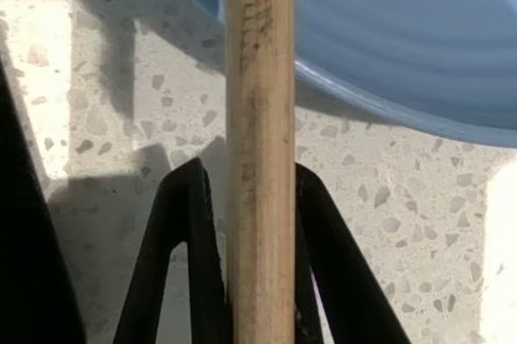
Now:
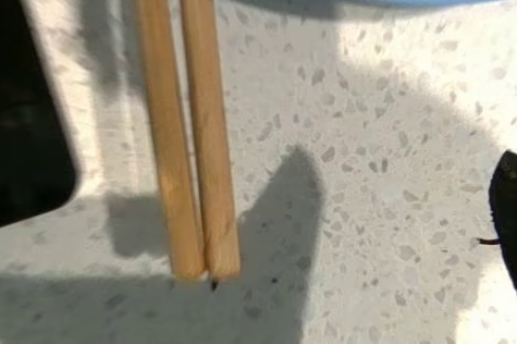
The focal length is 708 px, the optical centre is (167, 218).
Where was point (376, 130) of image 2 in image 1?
[446, 259]
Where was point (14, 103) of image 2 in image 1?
[5, 252]
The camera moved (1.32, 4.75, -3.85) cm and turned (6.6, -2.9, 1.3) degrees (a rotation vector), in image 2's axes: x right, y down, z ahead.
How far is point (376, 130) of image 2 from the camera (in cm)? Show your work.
Match in image 1: (446, 259)
Lens distortion: small
Corrected for the turn = (446, 259) rotated by (-6.6, 2.9, -1.3) degrees = (494, 337)
Shift in y = 337 − 130 = 207 px
Pixels from centre = 337 − 218 = 119 px
Depth = (focal length × move down − pixels from centre × move ahead) ÷ shift = (708 × 4.75 − 119 × (-3.85)) ÷ 207 = (3363 − (-458.15)) ÷ 207 = 3821.15 ÷ 207 = 18.5 cm
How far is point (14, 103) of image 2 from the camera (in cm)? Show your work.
Match in image 1: (5, 252)
Lens distortion: small
Corrected for the turn = (5, 252) rotated by (-6.6, 2.9, -1.3) degrees = (42, 337)
Shift in y = 337 − 103 = 234 px
Pixels from centre = 337 − 218 = 119 px
Depth = (focal length × move down − pixels from centre × move ahead) ÷ shift = (708 × 4.75 − 119 × (-3.85)) ÷ 234 = (3363 − (-458.15)) ÷ 234 = 3821.15 ÷ 234 = 16.3 cm
